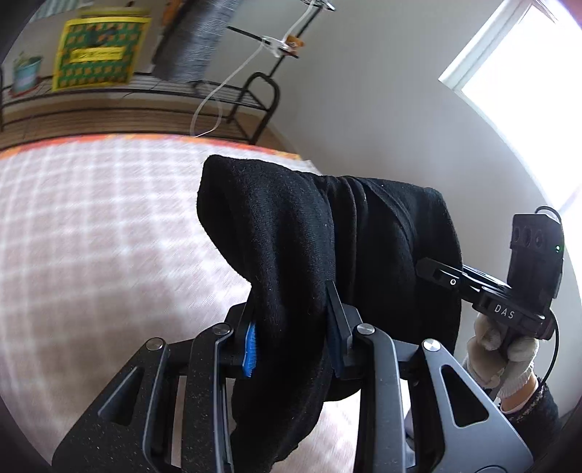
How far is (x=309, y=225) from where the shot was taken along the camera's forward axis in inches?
3.92

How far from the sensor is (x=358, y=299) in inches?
5.34

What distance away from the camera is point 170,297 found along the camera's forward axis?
0.661ft

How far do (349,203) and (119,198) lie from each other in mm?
278

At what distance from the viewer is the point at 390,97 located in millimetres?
871

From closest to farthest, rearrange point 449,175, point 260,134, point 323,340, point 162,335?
1. point 323,340
2. point 162,335
3. point 449,175
4. point 260,134

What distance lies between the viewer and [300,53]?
3.815 ft

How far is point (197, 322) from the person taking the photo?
202mm

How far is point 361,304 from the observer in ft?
0.45

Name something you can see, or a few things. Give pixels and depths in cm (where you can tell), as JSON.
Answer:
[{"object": "pink-and-white checked cover", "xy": [101, 225], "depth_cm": 19.3}, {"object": "bright window", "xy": [527, 90]}]

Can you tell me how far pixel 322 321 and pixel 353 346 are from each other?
23 mm

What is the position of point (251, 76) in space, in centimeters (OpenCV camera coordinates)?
(-21.5, -79.8, 95.1)

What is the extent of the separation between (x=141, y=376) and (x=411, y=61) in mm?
1268

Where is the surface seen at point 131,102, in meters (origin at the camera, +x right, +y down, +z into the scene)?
(-0.795, -0.634, 0.754)

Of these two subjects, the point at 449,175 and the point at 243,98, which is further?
the point at 243,98

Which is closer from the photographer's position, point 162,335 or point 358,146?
point 162,335

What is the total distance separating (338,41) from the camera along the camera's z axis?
96.4 cm

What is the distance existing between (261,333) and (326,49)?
4.934 ft
